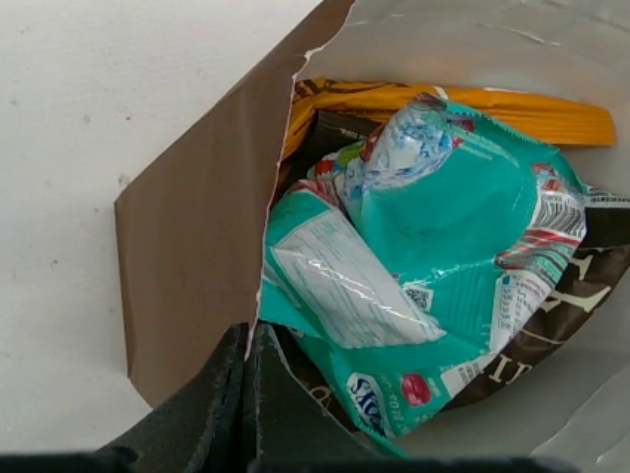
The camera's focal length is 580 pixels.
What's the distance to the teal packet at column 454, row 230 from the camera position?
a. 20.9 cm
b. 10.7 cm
a
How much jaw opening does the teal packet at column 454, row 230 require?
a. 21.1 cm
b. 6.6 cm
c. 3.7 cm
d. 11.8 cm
d
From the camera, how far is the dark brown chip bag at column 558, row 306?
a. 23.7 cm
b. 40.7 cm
a
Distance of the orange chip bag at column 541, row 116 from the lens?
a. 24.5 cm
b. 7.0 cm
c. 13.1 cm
a
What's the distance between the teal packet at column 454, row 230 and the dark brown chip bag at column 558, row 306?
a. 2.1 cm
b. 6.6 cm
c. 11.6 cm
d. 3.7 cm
b
